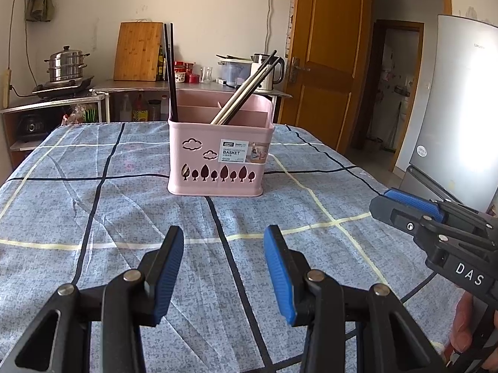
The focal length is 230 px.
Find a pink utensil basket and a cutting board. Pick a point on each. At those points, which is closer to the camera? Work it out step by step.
Pink utensil basket: at (214, 160), depth ≈ 31.8 cm
Cutting board: at (139, 39), depth ≈ 130.3 cm
Depths: 31.8 < 130.3
Closer: pink utensil basket
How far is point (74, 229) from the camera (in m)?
0.23
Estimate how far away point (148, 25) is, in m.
1.28
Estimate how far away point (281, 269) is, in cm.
8.4
